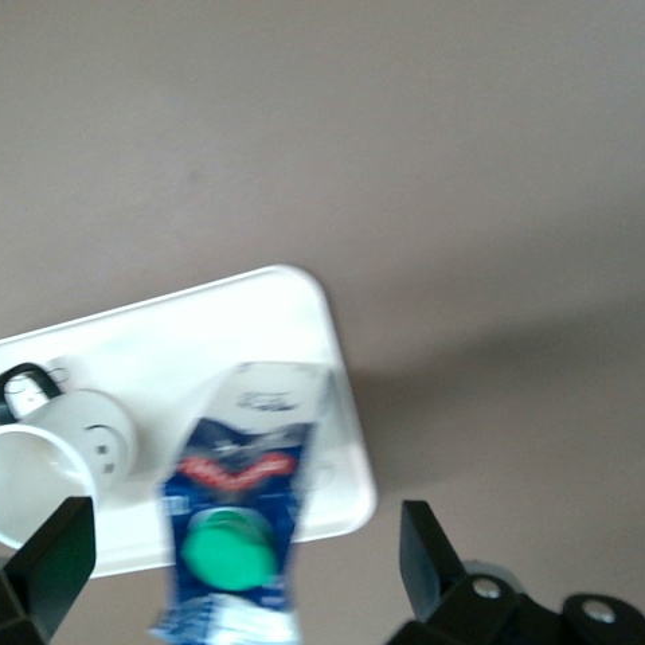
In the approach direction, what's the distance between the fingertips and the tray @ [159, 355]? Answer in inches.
9.8

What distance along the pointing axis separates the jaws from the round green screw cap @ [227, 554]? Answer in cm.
4.6

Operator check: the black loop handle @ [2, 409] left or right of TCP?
left

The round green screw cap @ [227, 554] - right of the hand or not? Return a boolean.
False

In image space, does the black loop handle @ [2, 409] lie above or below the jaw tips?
Above

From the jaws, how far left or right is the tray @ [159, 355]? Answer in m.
left: 0.088

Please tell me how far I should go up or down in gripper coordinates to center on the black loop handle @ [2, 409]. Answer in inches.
down: 1.0

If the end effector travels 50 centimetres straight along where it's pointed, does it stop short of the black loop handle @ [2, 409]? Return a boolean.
False

